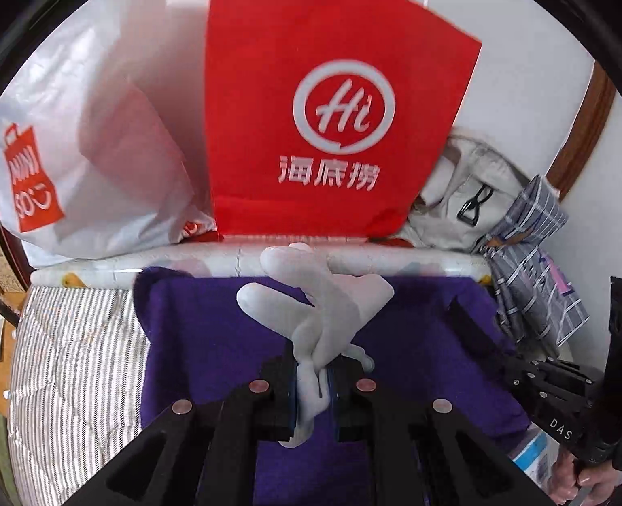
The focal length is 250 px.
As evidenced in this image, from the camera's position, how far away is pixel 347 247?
246mm

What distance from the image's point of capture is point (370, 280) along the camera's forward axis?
5.09 inches

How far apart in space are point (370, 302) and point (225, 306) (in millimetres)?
127

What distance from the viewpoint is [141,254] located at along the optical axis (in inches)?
7.78

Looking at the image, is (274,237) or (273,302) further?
(274,237)

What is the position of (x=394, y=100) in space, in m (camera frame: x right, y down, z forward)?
(0.070, -0.130, 0.172)

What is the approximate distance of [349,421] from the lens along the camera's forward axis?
6.1 cm

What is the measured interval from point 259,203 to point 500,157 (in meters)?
0.301

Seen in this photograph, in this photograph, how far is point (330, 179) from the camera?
0.230 m

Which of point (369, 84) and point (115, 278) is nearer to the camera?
point (369, 84)

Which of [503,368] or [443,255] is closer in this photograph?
[503,368]

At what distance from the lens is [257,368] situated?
181 mm

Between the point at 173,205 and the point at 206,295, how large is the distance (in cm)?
10.6

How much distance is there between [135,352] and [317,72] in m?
0.275

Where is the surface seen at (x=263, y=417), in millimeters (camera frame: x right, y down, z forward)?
(-15, 49, 62)

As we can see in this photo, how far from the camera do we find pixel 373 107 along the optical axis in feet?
0.582

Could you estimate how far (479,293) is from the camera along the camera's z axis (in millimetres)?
249
